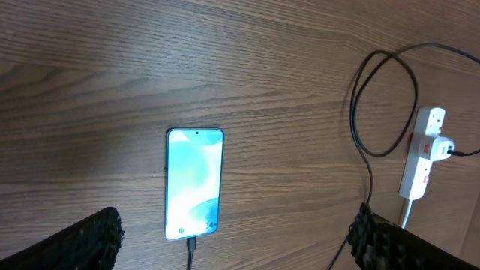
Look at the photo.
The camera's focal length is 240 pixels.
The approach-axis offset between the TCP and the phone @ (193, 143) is 8.3 in.
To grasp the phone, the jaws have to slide left.
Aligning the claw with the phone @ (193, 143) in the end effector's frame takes 2.4 in to the left and 3.0 in down.
